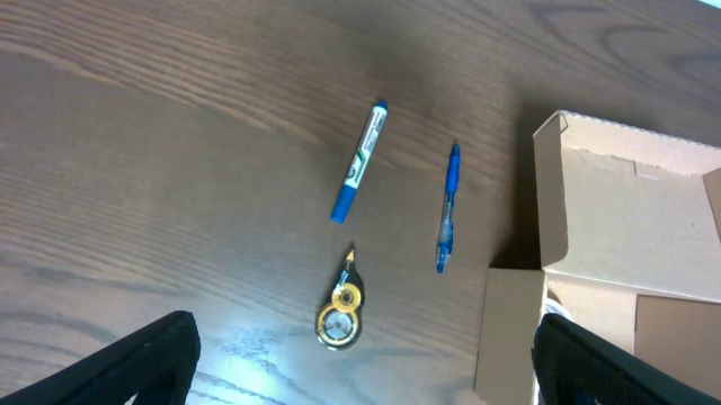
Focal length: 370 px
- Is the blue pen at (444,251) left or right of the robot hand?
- right
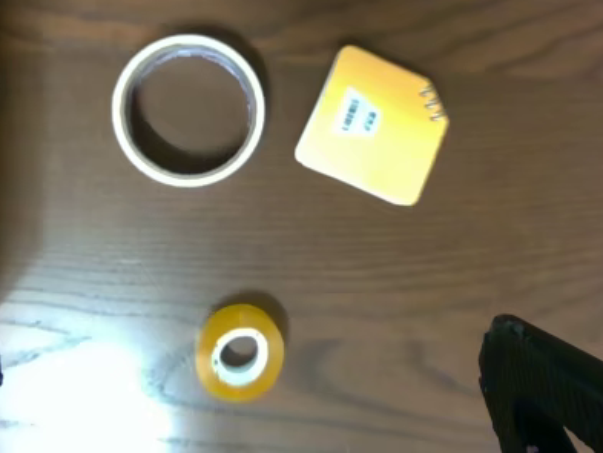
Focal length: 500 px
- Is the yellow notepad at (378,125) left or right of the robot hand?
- right
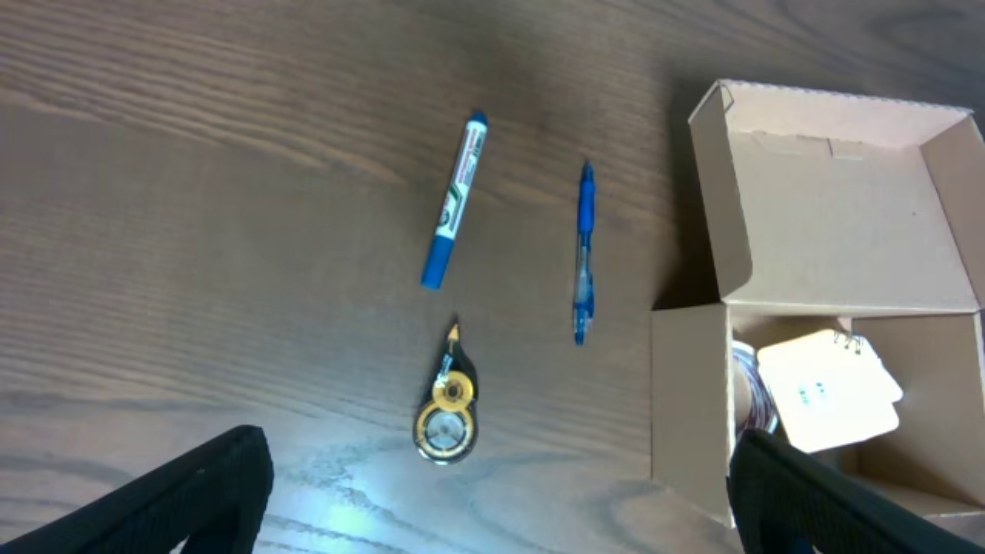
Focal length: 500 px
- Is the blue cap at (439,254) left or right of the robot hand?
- left
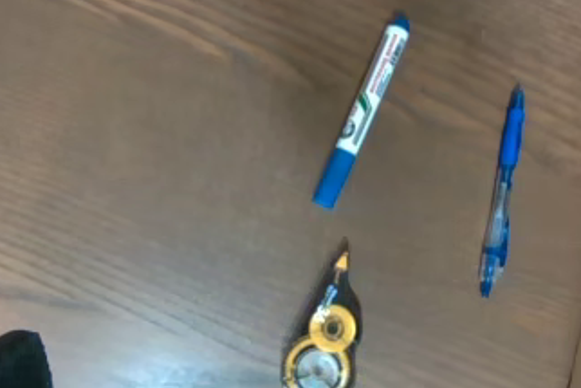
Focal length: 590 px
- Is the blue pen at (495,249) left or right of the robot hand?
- right
